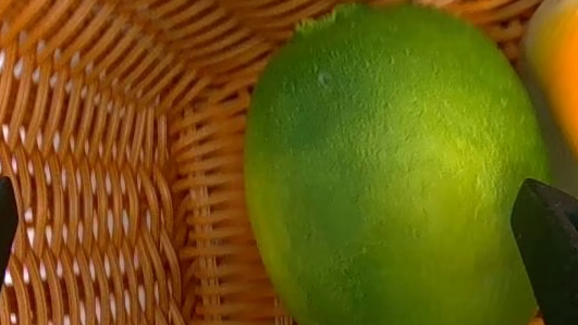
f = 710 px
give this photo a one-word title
fruit

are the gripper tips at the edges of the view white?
black

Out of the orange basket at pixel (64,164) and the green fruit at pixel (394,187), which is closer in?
green fruit

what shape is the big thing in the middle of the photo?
it's a rounded, slightly oval shape.

